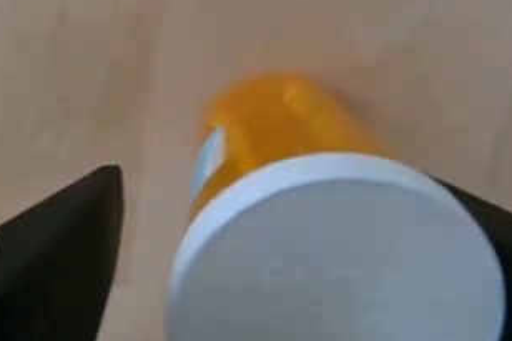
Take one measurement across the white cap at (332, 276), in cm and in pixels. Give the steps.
Physical size ~ 4.0 cm
Edge pixels: (172, 276), (501, 276)
Apparent size = 501 - 172 = 329 px
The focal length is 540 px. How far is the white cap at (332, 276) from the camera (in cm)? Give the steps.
Distance from the camera = focal length * physical size / apparent size = 540 * 4.0 / 329 = 6.6 cm
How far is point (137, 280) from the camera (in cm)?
14.7
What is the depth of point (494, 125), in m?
0.138
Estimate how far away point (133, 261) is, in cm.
14.5
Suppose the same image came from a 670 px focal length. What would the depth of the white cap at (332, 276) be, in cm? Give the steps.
Distance from the camera = focal length * physical size / apparent size = 670 * 4.0 / 329 = 8.1 cm
